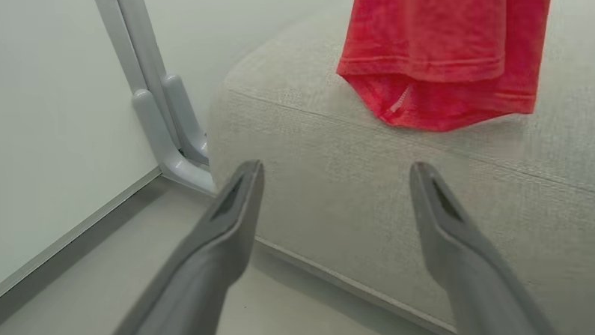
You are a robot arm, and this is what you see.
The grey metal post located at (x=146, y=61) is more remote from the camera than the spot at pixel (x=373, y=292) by eight inches.
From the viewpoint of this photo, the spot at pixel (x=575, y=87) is thirteen inches away.
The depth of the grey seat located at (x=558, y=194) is eleven inches.
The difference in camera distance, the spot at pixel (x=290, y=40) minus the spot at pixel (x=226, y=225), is sixteen inches.
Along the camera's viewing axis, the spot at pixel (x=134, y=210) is thirty inches out.
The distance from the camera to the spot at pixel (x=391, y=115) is thirteen inches.
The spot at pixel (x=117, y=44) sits twenty-four inches from the camera.
